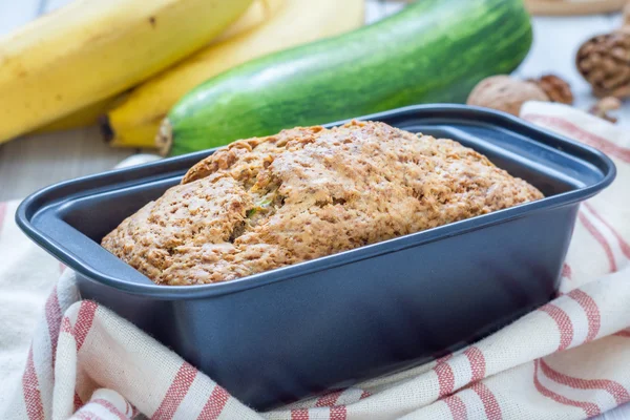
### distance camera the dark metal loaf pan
Along the camera's viewing axis, the dark metal loaf pan is 0.510 meters out.

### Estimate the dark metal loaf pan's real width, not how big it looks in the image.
The dark metal loaf pan is roughly 0.107 meters across.

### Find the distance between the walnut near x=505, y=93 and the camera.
The depth of the walnut near x=505, y=93 is 0.795 meters.

